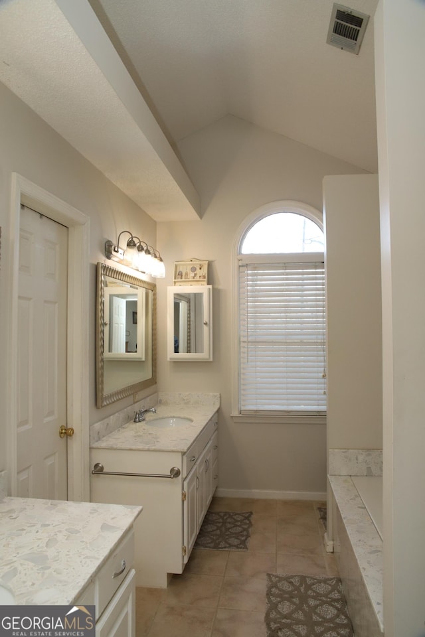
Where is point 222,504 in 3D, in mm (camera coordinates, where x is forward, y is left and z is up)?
(3656, -88, -1589)

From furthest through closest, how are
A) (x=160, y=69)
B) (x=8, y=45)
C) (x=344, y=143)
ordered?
1. (x=344, y=143)
2. (x=160, y=69)
3. (x=8, y=45)

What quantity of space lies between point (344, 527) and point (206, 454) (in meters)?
1.25

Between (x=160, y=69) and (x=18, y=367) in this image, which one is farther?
(x=160, y=69)

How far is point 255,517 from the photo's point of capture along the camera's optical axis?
3398 mm

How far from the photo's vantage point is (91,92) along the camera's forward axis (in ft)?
6.03

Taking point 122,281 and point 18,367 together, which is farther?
point 122,281

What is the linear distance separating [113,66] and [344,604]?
2857 millimetres

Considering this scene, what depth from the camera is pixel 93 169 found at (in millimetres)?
2615

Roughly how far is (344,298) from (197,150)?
2.08 metres

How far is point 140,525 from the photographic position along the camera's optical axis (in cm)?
249

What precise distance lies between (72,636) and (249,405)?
2.80m

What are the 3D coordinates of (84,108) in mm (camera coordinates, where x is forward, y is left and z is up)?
(1962, 588, 962)

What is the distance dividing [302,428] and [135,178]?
2484 millimetres

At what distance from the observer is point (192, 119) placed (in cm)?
371

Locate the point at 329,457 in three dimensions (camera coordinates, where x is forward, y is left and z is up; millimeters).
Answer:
(2838, -776, -921)

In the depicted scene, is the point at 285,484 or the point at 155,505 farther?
the point at 285,484

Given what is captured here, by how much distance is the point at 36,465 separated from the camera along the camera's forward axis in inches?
83.1

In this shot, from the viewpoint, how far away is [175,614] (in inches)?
87.7

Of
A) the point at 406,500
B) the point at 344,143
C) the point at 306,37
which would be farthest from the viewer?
the point at 344,143

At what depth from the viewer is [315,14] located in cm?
223

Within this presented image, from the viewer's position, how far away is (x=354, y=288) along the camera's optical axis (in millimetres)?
2811

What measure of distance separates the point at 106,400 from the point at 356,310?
172 cm
